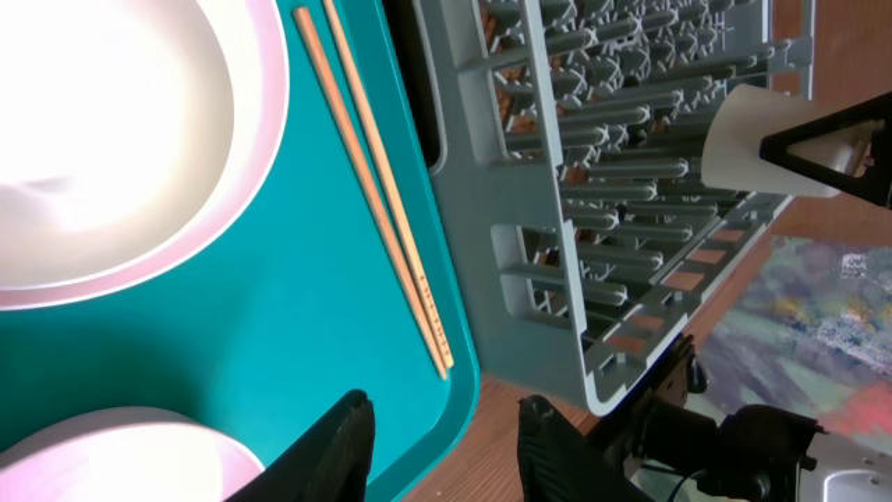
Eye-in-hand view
* **left or right from the gripper to the bowl at x=144, y=124:** left
* **left or right from the gripper to the teal tray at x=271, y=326:** left
* **tool tip to the bowl at x=144, y=124 along axis:** 11.8 centimetres
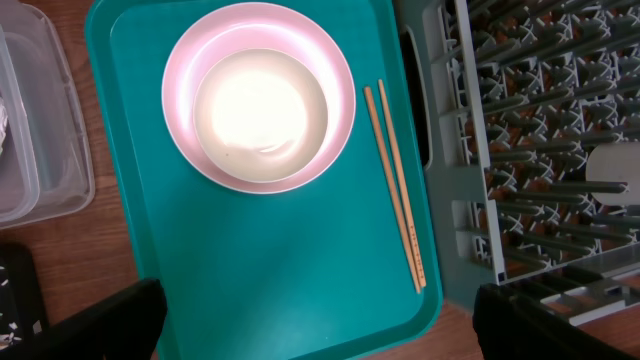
* **left or right from the gripper to the bowl at x=245, y=26:** left
* **tool tip to the bowl at x=245, y=26 along axis:** 28.6 centimetres
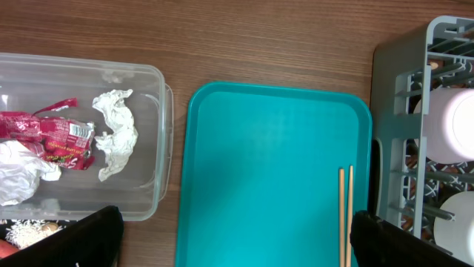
* **left or right from the gripper to the red shiny snack wrapper:** left
* **tool tip to the red shiny snack wrapper along axis:** 24.0 centimetres
